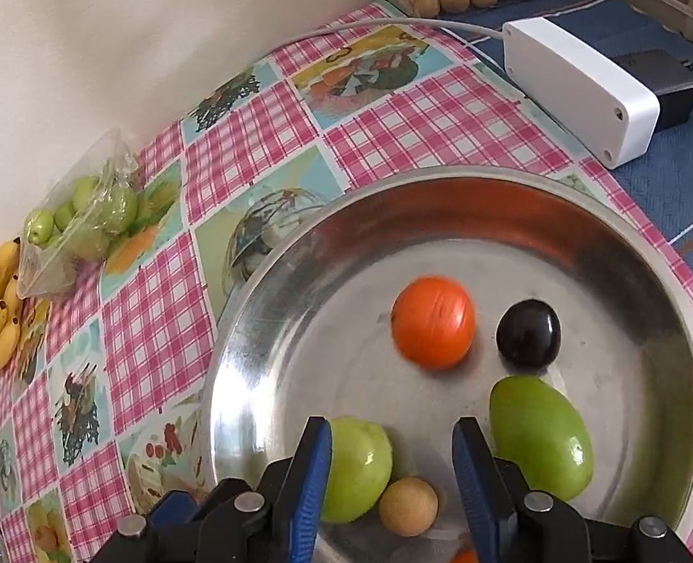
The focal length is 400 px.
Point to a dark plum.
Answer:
(529, 334)

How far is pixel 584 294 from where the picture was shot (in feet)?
0.537

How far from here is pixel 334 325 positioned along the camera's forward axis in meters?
0.213

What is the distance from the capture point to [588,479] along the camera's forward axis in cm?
11.7

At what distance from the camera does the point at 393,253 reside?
213mm

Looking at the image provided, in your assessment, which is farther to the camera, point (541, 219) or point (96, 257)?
point (96, 257)

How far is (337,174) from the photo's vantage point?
26.2cm

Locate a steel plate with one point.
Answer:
(453,179)

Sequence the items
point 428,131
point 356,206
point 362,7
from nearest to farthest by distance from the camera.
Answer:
1. point 356,206
2. point 428,131
3. point 362,7

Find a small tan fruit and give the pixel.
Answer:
(408,506)

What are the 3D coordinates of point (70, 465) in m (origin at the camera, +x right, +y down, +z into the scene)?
(-0.267, 0.159, 0.272)

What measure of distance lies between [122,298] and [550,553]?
355mm

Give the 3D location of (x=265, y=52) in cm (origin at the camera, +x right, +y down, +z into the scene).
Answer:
(-9.7, -26.4, 39.1)

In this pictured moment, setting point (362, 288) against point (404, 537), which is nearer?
point (404, 537)

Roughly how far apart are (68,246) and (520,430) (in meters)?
0.395

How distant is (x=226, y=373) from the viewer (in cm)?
19.7

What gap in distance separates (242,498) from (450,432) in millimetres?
119

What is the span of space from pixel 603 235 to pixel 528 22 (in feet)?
0.534

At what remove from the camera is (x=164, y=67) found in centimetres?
36.6

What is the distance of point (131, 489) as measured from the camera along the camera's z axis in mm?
232
